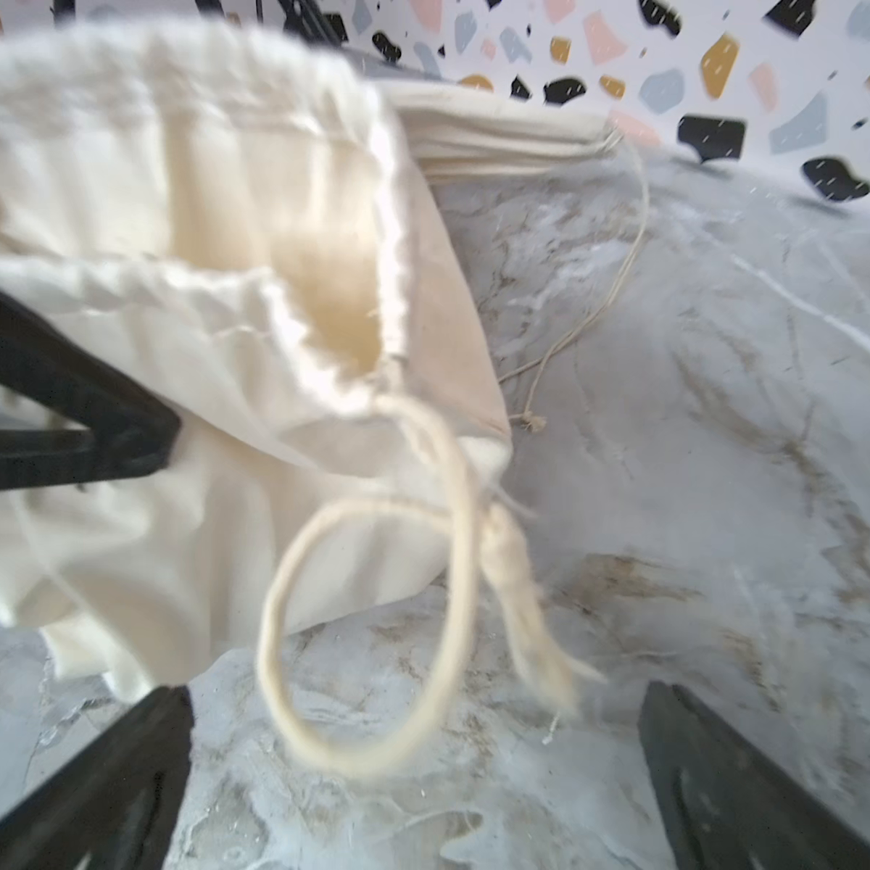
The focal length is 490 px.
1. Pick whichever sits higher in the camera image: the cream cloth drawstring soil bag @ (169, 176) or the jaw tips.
the cream cloth drawstring soil bag @ (169, 176)
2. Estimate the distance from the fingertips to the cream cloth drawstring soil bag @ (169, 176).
0.100 meters
